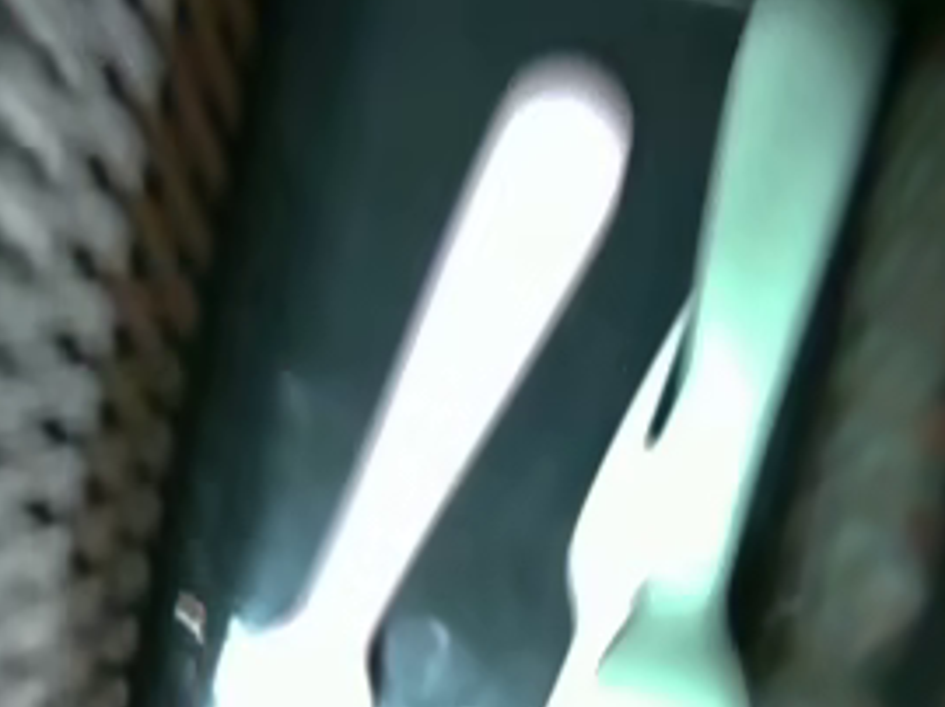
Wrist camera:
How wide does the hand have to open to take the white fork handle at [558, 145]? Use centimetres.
2.1 centimeters
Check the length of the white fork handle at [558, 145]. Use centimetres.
11.0 centimeters
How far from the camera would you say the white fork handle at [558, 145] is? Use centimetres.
18.5 centimeters
